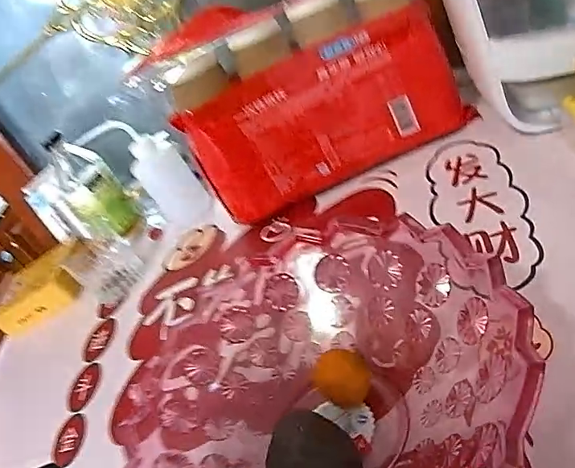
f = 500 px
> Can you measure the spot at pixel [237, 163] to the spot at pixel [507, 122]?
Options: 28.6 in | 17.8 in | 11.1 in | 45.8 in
11.1 in
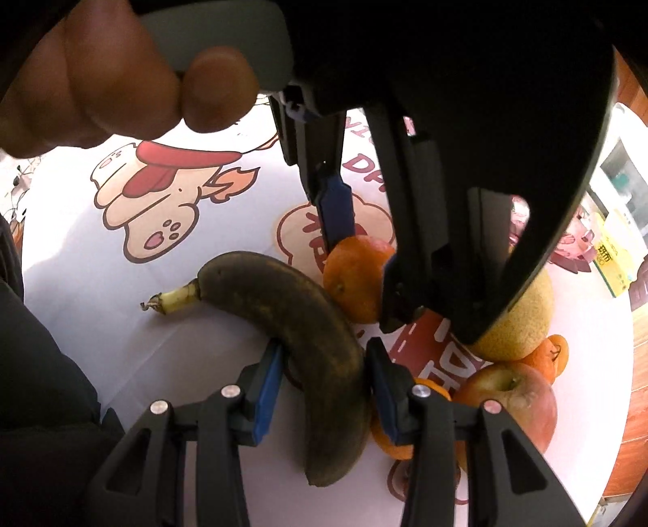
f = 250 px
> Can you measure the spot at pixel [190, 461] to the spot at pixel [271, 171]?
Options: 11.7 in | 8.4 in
8.4 in
